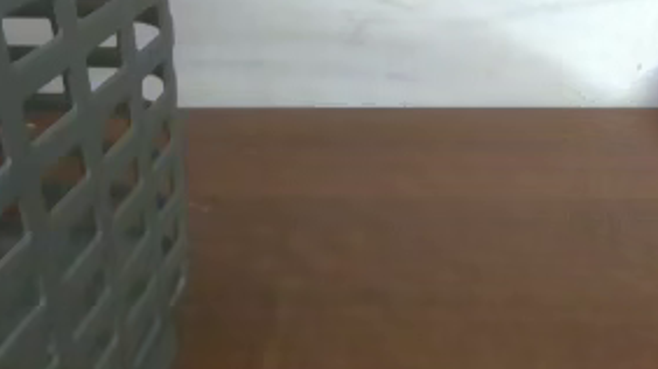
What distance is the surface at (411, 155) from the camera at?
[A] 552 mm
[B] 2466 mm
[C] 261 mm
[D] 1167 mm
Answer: A
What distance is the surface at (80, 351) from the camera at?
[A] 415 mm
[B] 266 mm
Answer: B
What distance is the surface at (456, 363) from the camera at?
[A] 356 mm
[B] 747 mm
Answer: A
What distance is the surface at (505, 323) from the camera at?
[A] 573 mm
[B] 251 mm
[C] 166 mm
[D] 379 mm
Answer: D
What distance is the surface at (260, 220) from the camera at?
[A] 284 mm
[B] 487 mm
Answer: B
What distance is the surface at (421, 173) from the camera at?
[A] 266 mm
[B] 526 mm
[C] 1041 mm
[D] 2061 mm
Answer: B
